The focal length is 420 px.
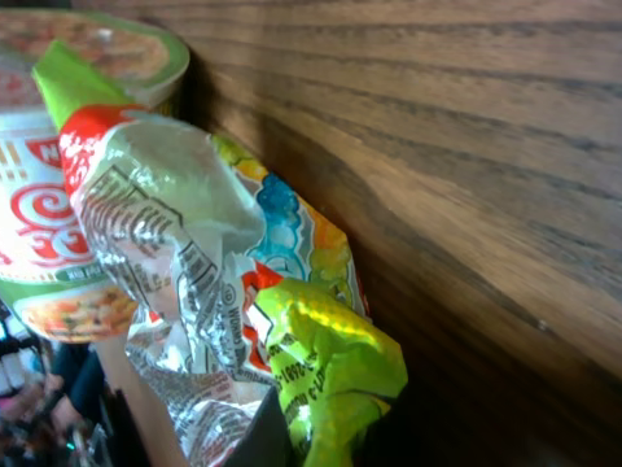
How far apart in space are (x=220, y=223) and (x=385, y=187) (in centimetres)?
3.7

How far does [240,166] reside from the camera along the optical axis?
103 millimetres

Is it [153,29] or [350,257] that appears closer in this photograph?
[350,257]

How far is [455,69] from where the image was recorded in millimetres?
71

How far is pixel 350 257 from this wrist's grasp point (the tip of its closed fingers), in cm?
3.0

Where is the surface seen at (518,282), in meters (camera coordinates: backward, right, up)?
(-0.069, 0.035, -0.008)

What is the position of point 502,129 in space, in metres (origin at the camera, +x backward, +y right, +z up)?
(-0.067, 0.031, 0.017)

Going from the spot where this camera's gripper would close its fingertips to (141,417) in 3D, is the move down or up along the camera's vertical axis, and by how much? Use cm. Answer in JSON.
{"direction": "down", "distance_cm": 12.1}

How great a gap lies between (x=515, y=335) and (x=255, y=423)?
0.05 meters

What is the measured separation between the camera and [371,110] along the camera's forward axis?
0.292ft

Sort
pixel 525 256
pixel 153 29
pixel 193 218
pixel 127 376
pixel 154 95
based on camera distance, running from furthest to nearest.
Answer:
pixel 127 376 > pixel 153 29 > pixel 154 95 > pixel 193 218 > pixel 525 256

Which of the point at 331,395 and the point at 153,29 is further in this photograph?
the point at 153,29

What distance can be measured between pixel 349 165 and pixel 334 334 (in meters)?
0.04

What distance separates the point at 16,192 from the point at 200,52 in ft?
0.24

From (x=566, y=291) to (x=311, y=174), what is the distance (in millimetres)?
66

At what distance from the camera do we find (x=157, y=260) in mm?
94

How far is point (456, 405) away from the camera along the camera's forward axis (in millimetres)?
84

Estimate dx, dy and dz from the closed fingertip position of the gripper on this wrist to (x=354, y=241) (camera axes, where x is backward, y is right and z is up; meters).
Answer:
(-0.006, 0.006, 0.032)

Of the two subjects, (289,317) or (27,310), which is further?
(27,310)

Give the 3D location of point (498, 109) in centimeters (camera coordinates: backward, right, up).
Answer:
(-6.7, 3.0, 2.0)

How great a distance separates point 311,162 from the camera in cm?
10.9

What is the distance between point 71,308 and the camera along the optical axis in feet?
0.47

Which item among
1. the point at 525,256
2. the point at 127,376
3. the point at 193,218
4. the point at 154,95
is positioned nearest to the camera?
the point at 525,256

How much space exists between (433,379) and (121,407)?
0.44 meters

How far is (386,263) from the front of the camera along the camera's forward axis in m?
0.09

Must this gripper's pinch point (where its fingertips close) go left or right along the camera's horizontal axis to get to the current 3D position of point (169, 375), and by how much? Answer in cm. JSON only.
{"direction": "left", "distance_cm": 4.2}

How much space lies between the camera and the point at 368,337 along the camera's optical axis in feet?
0.25
